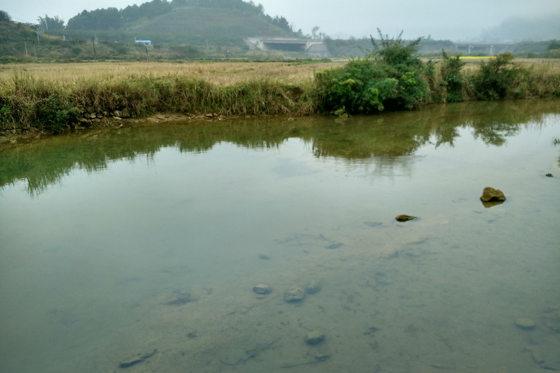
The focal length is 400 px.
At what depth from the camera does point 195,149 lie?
930 cm

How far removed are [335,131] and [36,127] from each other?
804 cm

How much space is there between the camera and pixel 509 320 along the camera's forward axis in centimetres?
324

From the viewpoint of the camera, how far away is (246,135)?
1080cm

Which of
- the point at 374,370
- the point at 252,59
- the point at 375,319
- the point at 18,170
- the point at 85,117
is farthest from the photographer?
the point at 252,59

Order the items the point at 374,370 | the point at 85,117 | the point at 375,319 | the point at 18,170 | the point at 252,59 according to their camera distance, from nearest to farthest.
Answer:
the point at 374,370 → the point at 375,319 → the point at 18,170 → the point at 85,117 → the point at 252,59

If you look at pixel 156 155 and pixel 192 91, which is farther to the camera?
pixel 192 91

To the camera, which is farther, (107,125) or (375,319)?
(107,125)

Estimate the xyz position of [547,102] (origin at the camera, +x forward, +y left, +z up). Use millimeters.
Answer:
(16531, -10958, 3432)

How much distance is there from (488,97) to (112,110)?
15.5 metres

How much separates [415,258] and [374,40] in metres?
13.5

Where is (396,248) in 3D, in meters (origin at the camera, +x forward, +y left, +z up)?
(4.36, -1.26, -0.68)

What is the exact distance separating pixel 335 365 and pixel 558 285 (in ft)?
7.73

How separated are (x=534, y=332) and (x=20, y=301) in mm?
4335

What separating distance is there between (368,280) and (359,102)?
1021 cm

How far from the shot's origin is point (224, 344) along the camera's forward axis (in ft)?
9.98

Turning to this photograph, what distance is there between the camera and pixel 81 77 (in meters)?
13.1

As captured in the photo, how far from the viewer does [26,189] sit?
21.7 ft

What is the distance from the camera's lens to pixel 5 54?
4447 centimetres

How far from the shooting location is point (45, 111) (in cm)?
1078

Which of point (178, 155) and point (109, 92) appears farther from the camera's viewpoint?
point (109, 92)

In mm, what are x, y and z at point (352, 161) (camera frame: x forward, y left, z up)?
(7875, -1416, 480)

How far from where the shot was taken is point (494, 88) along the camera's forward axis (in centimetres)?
1783
